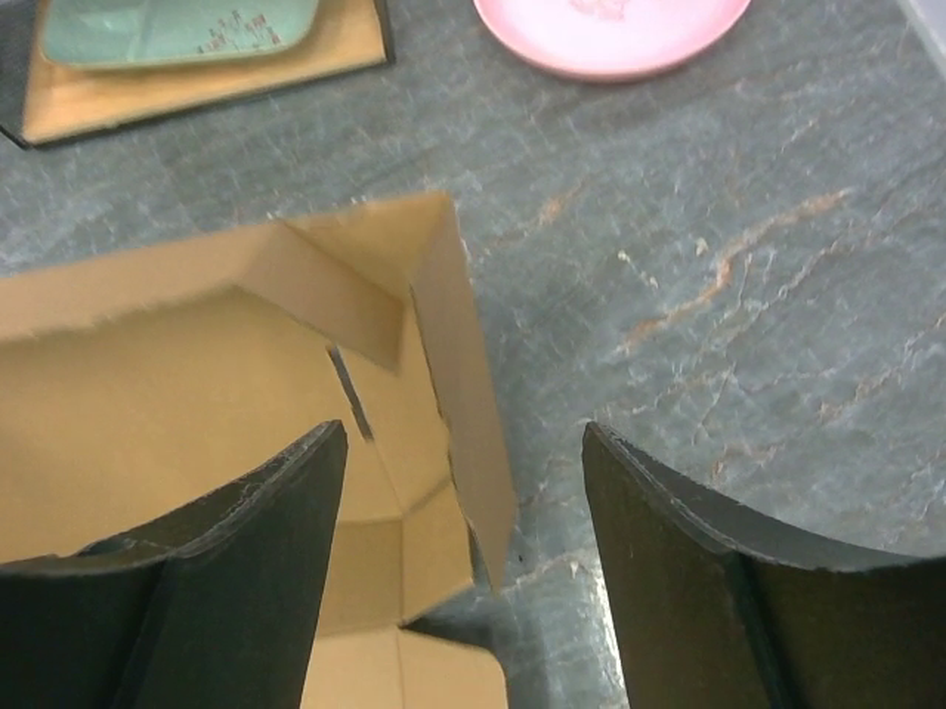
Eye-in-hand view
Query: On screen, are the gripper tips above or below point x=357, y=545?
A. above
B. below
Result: A. above
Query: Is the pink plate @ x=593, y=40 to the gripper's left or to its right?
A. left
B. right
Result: B. right
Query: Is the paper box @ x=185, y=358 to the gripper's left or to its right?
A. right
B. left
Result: B. left
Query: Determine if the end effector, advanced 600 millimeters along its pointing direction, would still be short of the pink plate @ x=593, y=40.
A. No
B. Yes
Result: A. No
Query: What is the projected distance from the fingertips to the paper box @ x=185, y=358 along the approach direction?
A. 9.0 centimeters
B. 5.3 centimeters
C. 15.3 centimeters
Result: A. 9.0 centimeters
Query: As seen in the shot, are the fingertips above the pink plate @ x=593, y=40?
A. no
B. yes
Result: A. no
